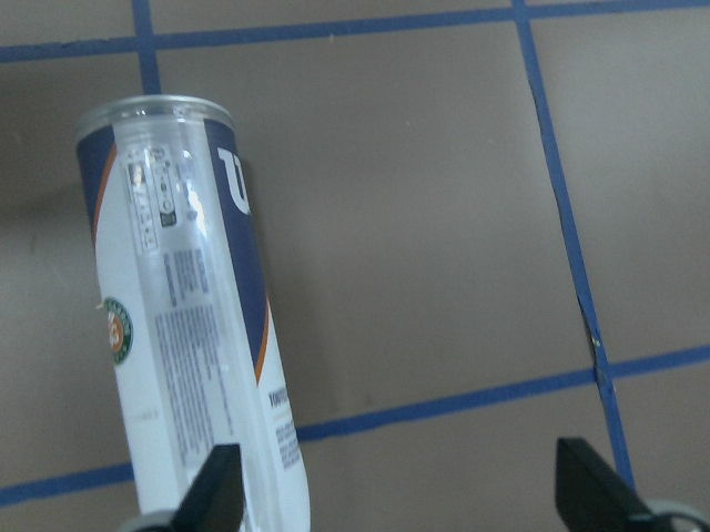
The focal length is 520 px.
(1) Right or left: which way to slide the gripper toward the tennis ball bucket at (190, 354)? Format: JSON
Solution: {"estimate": "left"}
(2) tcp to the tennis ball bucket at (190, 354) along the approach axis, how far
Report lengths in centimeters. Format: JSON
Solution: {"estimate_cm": 5.3}
